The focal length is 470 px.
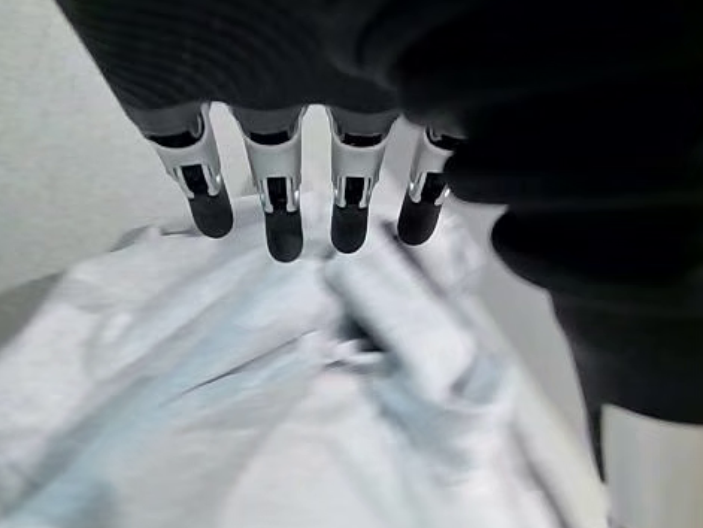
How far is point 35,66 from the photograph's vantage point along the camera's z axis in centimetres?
22.7

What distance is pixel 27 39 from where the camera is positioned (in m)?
0.222

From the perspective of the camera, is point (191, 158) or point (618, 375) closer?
point (618, 375)

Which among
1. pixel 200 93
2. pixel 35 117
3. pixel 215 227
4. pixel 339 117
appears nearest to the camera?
pixel 200 93

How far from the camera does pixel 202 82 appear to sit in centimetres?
7.9

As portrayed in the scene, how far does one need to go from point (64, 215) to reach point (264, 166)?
171 mm

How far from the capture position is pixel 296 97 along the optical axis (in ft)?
0.272

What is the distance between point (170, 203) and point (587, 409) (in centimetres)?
26.4

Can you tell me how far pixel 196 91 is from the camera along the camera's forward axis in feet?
0.267

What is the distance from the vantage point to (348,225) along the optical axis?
0.179 metres

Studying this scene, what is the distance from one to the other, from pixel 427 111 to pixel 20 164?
0.826 ft

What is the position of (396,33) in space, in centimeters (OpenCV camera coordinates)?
(0.5, -2.7, 5.8)

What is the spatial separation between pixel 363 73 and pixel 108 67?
0.044 metres

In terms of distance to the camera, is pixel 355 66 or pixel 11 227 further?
pixel 11 227

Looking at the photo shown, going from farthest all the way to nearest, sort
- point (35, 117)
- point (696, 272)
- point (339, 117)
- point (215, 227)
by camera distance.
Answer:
point (35, 117) > point (215, 227) > point (339, 117) > point (696, 272)

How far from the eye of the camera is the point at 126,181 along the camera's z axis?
26.6 cm

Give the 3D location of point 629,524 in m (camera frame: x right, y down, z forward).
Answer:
(0.043, 0.041, 0.074)

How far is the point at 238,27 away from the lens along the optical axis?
6.7 cm

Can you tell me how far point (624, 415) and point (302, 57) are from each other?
69mm

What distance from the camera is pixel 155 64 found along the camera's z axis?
0.247ft

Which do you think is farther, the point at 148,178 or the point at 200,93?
the point at 148,178

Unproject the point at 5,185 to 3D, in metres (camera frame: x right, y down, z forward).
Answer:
(-0.180, -0.041, 0.233)
